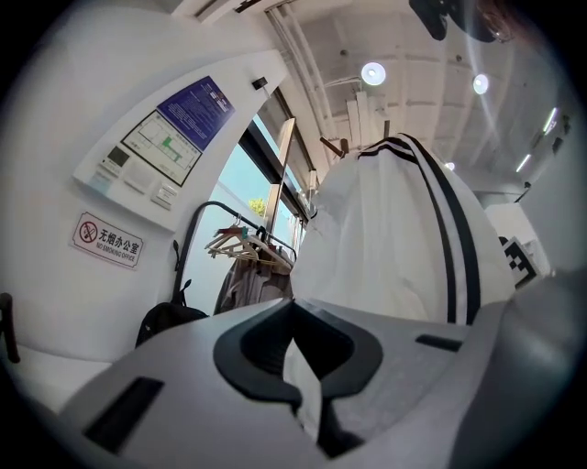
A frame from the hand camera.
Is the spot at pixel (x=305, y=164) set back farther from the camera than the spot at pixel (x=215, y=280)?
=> Yes.
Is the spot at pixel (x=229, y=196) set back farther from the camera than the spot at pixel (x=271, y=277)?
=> Yes.
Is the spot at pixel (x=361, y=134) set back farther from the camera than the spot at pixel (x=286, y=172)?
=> Yes.
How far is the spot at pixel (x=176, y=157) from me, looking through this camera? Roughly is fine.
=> ~429 millimeters.
